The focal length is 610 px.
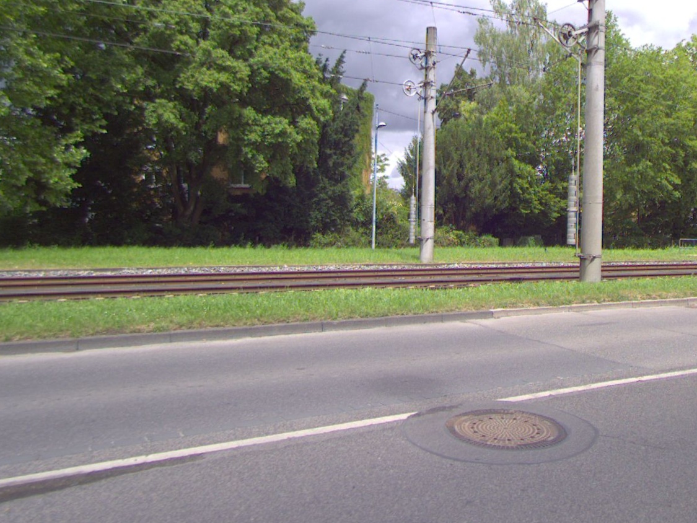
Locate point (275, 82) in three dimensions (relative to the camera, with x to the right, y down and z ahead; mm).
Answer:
(-3272, -7800, 27962)

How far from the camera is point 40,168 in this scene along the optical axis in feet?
73.8

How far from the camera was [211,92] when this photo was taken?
26245mm

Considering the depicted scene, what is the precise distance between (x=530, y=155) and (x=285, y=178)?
2056cm

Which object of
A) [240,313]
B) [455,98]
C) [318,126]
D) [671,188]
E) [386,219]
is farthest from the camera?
[455,98]

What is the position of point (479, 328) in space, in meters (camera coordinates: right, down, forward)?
(1.89, 0.93, 8.67)

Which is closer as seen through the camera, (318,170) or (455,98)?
(318,170)

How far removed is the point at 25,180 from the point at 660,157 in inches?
1368

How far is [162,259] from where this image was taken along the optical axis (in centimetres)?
1854

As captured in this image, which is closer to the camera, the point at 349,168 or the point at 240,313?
the point at 240,313

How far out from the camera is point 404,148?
40808 millimetres

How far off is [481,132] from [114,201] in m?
21.4

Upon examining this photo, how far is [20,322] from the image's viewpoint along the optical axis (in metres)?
7.77

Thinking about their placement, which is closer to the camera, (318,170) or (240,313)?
(240,313)

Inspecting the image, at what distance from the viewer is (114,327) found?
801cm

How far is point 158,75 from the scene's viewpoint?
2492 centimetres

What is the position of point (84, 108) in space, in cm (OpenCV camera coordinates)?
(-952, -539, 2361)

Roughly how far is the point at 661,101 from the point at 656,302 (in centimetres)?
3170

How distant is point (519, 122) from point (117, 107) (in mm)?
24679

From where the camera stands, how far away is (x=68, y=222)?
29.9 m

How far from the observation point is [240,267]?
61.8ft

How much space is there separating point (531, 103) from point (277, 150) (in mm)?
21252

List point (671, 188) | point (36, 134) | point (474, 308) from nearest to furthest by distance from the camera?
point (474, 308) < point (36, 134) < point (671, 188)
